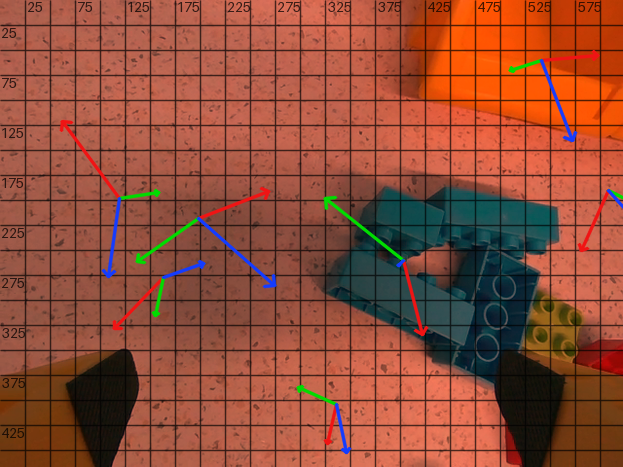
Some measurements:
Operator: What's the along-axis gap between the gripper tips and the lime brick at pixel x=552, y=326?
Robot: 81 mm
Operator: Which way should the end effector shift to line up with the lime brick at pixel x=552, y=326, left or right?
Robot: right
